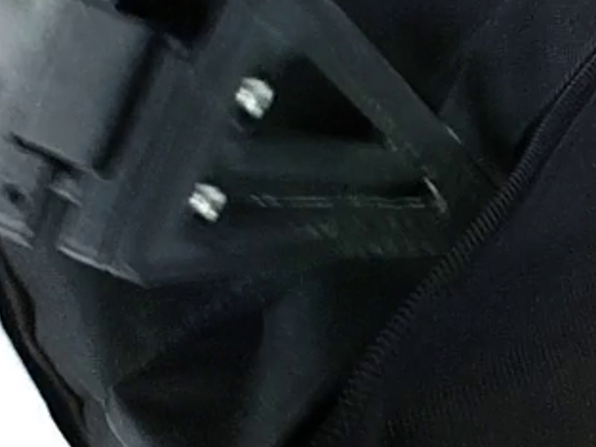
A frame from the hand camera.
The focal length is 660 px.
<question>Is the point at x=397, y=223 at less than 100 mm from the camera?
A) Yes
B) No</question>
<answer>B</answer>
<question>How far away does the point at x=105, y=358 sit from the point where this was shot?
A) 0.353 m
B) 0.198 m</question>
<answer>B</answer>
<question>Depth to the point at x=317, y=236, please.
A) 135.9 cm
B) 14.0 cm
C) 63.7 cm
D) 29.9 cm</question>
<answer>B</answer>
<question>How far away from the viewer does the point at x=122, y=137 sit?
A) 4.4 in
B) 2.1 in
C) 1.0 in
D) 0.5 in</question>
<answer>A</answer>
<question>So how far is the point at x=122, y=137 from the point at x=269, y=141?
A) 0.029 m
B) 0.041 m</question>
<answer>A</answer>
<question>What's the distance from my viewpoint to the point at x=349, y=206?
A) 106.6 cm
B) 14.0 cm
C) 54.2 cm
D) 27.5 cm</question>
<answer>B</answer>
